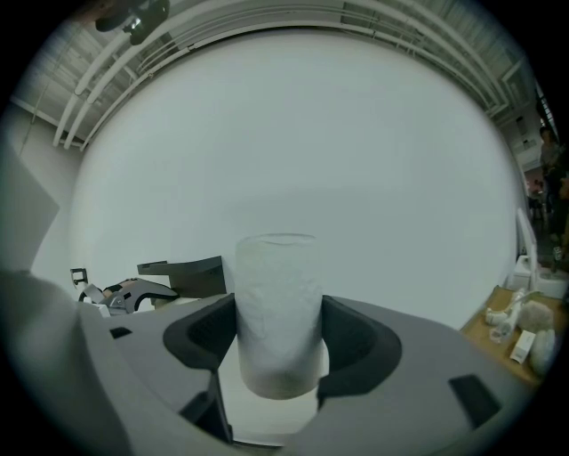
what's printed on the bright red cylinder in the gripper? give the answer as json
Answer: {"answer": "the cylinder in the gripper is white, not red, and no print is visible on it"}
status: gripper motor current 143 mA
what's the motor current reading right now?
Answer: 143 mA
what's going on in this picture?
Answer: a fisheye view of a gray and black gripper holding a white cylindrical roll in front of a big plain wall, with a cluttered tabletop off to the right.
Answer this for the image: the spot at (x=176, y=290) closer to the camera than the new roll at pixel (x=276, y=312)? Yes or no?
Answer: no
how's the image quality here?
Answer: a bit soft, with strong fisheye distortion and dark corners
